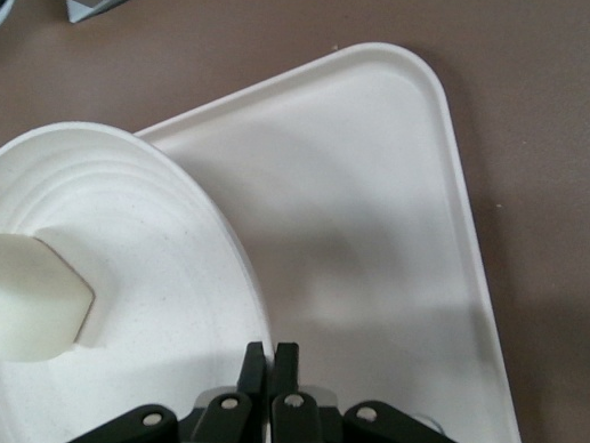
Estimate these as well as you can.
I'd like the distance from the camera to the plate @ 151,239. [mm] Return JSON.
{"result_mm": 194}
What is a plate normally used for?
Serving food
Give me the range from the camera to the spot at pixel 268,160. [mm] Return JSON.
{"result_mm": 214}
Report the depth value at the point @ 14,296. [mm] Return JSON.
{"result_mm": 185}
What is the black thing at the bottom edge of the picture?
A robot gripper
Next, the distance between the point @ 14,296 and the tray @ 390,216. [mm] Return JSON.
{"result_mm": 161}
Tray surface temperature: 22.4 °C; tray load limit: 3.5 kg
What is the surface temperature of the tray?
The tray's surface temperature is 22.4 °C.
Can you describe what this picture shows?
A black gripper is over a white round plate with a pale, off-white object on it, next to a white rectangular tray on a brown surface.
